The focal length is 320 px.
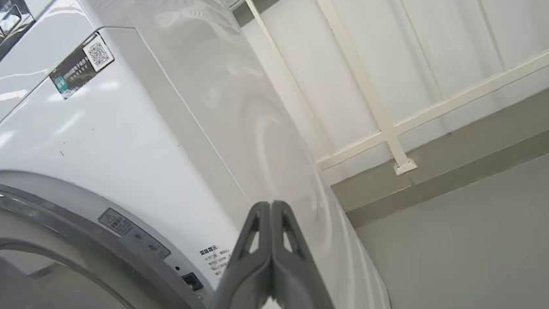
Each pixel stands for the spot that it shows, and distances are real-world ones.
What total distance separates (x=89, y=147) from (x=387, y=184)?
0.919 metres

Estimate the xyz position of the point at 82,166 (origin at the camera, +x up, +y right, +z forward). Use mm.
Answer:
(-11, -182, 288)

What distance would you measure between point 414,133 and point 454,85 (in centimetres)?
18.6

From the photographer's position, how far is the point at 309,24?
0.966 m

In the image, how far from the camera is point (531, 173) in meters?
0.846

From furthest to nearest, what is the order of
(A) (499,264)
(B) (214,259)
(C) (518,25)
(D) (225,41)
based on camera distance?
(C) (518,25) > (A) (499,264) > (D) (225,41) > (B) (214,259)

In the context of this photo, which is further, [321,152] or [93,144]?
[321,152]

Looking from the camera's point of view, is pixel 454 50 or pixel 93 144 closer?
pixel 93 144

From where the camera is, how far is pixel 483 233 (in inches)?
30.01

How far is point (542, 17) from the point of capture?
92.2 cm

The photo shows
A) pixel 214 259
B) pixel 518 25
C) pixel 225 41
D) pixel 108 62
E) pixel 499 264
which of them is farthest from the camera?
pixel 518 25

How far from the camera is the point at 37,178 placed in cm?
29.0

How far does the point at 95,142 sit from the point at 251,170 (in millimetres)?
157

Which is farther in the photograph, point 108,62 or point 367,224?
point 367,224

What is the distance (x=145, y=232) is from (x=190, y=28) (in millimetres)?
247

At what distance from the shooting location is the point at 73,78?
0.852 ft

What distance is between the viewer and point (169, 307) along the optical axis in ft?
0.909

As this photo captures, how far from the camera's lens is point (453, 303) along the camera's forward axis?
64.8 centimetres

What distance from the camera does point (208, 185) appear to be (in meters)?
0.275

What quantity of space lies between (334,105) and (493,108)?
507 mm

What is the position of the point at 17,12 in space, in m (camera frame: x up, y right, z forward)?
(0.121, -0.218, 0.251)

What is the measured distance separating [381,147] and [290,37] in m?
0.466

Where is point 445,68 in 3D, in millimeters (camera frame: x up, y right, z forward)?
(260, 513, 984)
